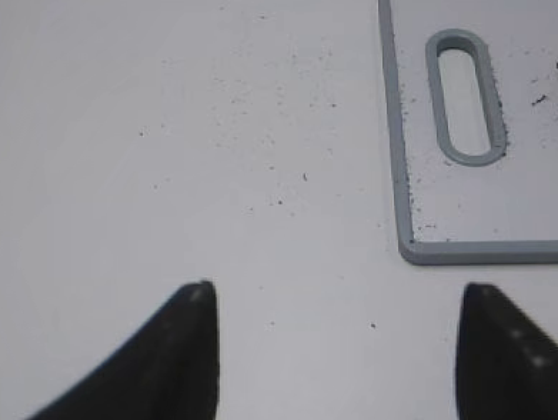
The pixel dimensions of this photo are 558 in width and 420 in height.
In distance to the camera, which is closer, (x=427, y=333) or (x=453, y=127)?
(x=427, y=333)

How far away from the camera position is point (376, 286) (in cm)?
36.5

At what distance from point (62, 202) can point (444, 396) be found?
0.234m

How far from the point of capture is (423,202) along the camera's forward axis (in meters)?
0.383

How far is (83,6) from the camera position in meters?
0.503

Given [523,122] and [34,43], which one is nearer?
[523,122]

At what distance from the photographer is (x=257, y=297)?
14.45 inches

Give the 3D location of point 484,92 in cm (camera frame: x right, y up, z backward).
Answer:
(12.7, 7.3, -42.2)

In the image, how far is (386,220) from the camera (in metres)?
0.385

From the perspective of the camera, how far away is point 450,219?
1.230 feet

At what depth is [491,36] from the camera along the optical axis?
17.64 inches

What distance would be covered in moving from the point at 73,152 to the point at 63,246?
6.5cm

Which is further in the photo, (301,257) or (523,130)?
(523,130)

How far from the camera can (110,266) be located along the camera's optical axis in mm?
385

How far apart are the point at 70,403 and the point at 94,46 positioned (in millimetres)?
429

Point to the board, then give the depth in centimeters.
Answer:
[393,115], 42.0 centimeters

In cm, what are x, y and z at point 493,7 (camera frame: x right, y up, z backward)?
(14.6, 13.8, -46.3)

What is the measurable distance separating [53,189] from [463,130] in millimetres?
242
